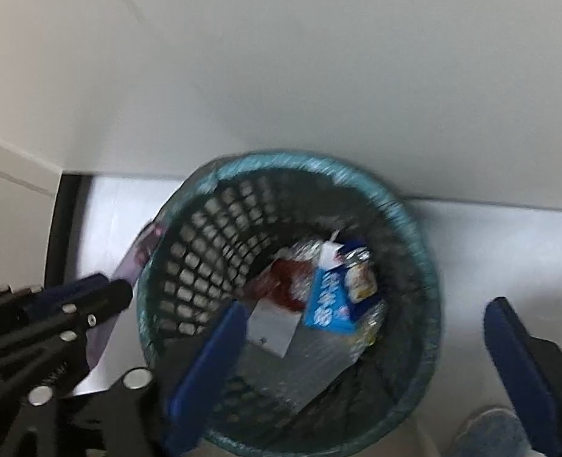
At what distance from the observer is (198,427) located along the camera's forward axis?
8.6 centimetres

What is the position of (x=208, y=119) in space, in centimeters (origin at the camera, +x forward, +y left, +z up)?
(29.8, 6.3, 8.8)

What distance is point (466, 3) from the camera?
121 mm

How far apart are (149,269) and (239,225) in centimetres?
12.3

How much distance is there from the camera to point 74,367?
0.12 meters

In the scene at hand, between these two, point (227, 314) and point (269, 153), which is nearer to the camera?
point (227, 314)

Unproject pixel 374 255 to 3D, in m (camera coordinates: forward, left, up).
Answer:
(0.416, -0.106, -0.032)

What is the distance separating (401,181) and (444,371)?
0.30 meters

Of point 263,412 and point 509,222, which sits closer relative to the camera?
point 263,412

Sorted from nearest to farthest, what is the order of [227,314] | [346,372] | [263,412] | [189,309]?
1. [227,314]
2. [263,412]
3. [189,309]
4. [346,372]

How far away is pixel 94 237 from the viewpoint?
68.6cm

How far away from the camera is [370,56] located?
179 millimetres

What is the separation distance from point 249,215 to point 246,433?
0.23 meters

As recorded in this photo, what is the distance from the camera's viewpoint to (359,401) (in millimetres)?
340

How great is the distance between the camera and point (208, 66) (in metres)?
0.22

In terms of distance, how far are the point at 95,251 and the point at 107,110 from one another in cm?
45.8

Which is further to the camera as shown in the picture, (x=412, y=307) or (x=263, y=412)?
(x=263, y=412)

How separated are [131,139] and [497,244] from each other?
510 mm

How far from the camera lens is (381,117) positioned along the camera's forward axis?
245mm

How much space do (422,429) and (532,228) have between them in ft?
1.13

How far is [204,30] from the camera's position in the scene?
0.583 ft

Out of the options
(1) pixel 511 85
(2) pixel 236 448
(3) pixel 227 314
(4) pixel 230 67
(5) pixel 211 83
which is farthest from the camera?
(2) pixel 236 448

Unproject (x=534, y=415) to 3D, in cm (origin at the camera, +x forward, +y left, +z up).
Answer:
(6.8, -5.8, -4.8)
